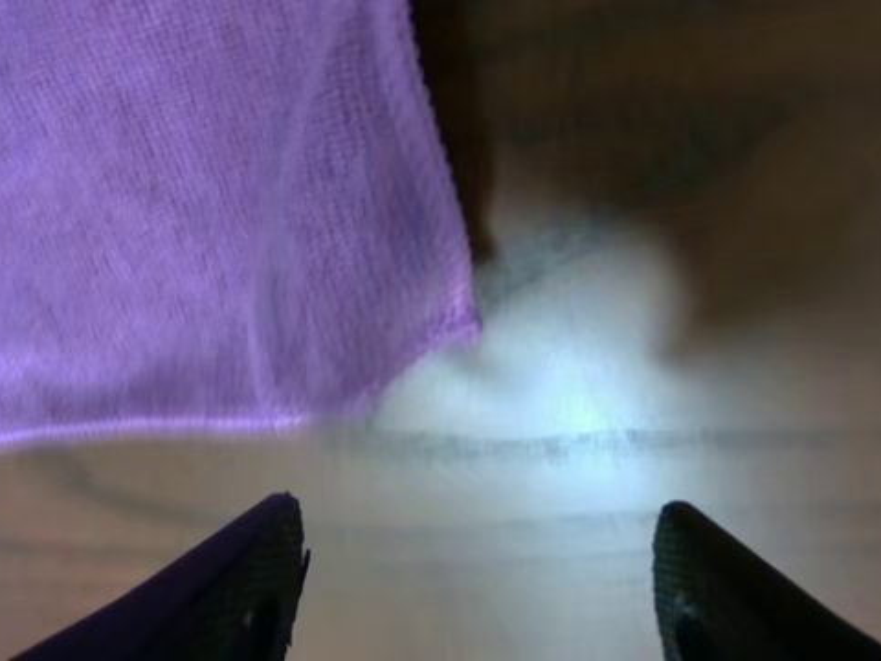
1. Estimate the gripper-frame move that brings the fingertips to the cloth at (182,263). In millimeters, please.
left 64; up 30; forward 51
